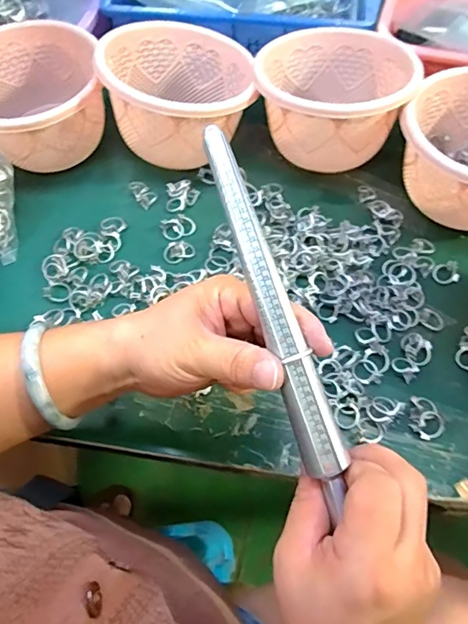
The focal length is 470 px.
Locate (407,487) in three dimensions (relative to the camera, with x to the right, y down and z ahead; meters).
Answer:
(0.080, 0.082, 0.216)

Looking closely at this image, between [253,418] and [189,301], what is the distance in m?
0.128

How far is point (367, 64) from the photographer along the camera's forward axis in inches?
18.74

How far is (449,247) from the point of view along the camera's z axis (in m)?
0.427

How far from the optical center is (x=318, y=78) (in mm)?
502

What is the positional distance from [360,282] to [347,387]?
101 mm

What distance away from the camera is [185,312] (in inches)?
10.25

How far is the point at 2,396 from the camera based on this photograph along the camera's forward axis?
0.266 metres

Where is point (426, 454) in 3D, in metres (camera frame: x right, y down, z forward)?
(0.139, 0.102, 0.336)

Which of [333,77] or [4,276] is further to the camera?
[333,77]

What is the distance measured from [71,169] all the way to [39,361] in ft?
0.962

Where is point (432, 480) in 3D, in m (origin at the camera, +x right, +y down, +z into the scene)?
(0.140, 0.118, 0.328)

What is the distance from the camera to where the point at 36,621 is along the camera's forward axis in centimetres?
16.1

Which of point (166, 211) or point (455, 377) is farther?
point (166, 211)

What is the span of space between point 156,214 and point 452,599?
0.450 m

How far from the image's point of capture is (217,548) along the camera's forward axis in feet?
2.868

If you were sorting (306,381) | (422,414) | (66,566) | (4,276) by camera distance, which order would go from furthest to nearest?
(4,276), (422,414), (306,381), (66,566)

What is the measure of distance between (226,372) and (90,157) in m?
0.352

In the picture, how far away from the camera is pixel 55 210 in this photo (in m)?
0.466

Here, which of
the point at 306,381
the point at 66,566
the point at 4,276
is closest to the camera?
the point at 66,566

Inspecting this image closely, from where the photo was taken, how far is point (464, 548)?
102.4cm

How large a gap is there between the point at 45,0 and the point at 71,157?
0.233m

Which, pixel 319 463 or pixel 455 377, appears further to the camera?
pixel 455 377
